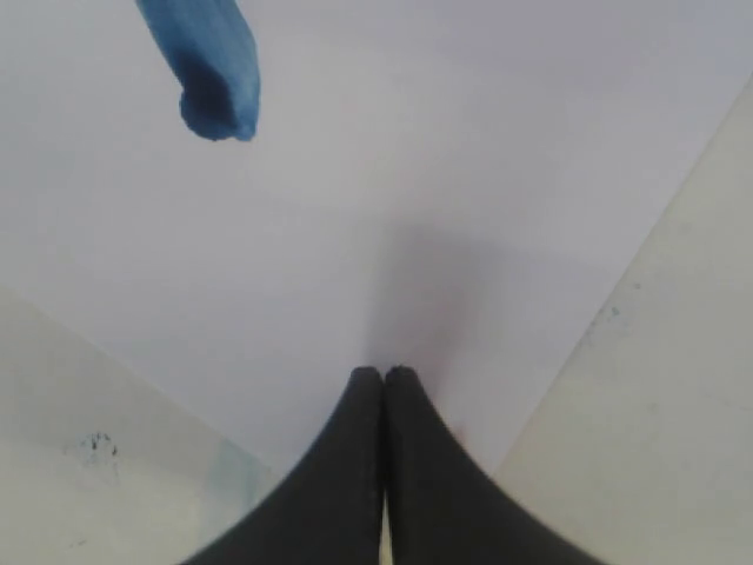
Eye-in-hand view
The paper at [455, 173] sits 2 inches from the gripper's fingertips.
